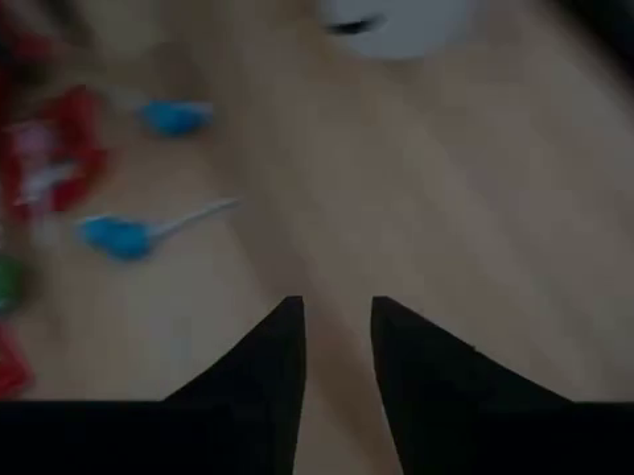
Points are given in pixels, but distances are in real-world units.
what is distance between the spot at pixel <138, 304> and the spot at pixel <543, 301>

Somewhere around 9.2 in.

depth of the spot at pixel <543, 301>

I'd estimate 9.8 in.

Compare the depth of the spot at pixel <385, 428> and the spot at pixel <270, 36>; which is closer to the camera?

Going with the spot at pixel <385, 428>.

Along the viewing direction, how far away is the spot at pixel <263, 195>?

Approximately 10.4 in.

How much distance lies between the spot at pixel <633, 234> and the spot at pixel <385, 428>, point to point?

I get 7.3 in.

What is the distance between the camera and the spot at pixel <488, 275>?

I'd estimate 9.9 in.

